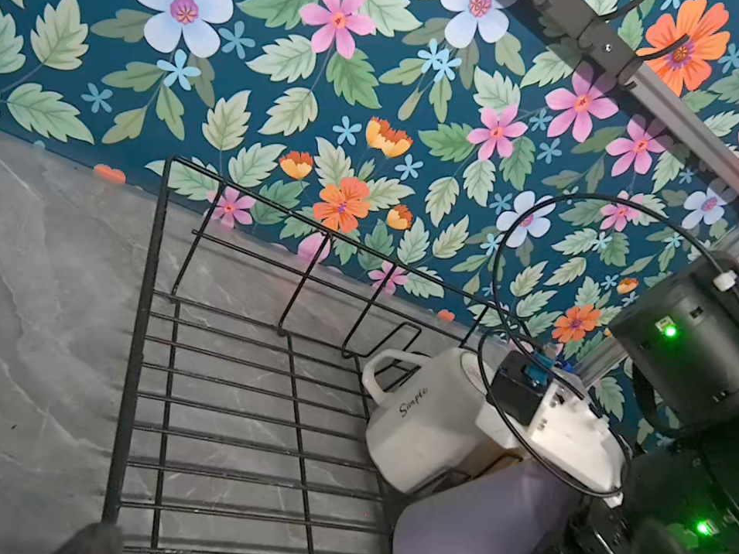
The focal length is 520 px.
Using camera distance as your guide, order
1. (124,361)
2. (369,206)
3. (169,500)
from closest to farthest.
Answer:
1. (169,500)
2. (124,361)
3. (369,206)

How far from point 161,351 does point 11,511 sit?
0.504 ft

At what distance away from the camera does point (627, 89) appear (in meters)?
0.584

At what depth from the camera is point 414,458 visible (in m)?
0.437

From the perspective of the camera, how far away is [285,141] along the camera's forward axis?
592mm

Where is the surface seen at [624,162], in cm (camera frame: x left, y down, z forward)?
(-35.4, -14.9, 70.6)

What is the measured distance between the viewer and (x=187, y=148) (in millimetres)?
575

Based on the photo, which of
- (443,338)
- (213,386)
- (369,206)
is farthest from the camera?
(443,338)

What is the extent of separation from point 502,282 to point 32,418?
25.00 inches

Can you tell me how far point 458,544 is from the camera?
36.0 centimetres

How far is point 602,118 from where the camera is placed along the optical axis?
0.657 metres

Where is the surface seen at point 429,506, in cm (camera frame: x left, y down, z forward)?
(-4.5, 16.1, 39.6)

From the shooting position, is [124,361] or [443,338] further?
[443,338]

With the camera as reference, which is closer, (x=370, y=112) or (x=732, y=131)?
(x=370, y=112)

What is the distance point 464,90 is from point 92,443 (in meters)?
0.493

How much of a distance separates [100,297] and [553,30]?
0.529 meters

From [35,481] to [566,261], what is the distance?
718 millimetres

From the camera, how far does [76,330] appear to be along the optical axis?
0.406 metres

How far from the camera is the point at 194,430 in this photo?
40.8 centimetres

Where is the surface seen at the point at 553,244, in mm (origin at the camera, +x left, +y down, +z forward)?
(-279, -46, 780)

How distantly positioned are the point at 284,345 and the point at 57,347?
20.4 cm

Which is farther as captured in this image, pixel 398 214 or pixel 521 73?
pixel 398 214

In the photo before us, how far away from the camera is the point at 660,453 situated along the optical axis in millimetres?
296
